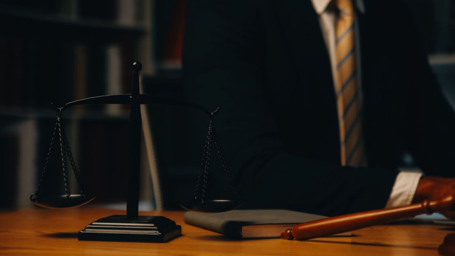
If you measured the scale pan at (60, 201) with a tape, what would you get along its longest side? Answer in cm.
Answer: 10 centimeters
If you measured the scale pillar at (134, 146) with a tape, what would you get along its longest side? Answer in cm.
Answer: 23 centimeters
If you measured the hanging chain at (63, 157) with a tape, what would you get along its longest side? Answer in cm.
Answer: 13 centimeters
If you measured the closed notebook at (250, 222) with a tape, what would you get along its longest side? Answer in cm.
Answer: 25 centimeters
